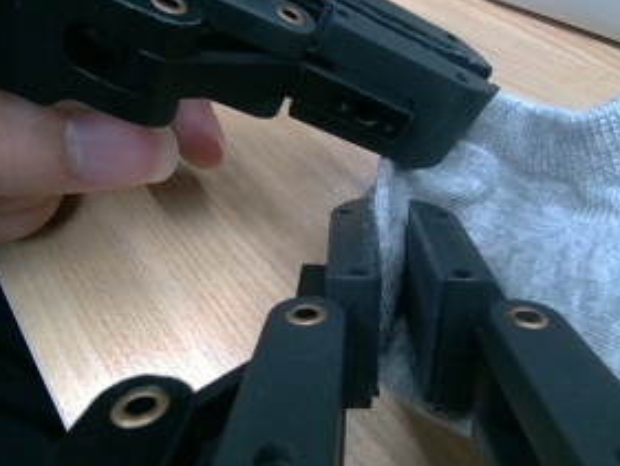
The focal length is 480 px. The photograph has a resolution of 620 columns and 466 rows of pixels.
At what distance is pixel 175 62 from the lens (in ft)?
0.262

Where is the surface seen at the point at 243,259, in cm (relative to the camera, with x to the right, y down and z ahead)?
(-1.8, 0.7, 13.3)

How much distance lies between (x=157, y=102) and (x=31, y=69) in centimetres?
2.2

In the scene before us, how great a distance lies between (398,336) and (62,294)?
97 mm

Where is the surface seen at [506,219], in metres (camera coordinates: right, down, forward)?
(0.040, -0.003, 0.096)

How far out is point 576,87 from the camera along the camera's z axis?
0.145 metres

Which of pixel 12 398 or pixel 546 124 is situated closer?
pixel 546 124

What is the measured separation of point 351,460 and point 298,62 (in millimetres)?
81

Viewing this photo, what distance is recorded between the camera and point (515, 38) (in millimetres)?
163

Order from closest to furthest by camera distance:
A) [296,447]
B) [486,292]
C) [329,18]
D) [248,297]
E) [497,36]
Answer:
[296,447], [486,292], [329,18], [248,297], [497,36]

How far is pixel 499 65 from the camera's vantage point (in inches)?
6.19

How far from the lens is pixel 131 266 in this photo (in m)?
0.139

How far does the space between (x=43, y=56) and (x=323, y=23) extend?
0.161 feet

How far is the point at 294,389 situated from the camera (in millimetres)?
54

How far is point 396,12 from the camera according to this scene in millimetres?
91

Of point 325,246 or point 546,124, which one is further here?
point 325,246

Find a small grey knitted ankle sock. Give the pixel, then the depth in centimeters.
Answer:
(590, 215), 9.0 centimeters

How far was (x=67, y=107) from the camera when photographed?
98 mm
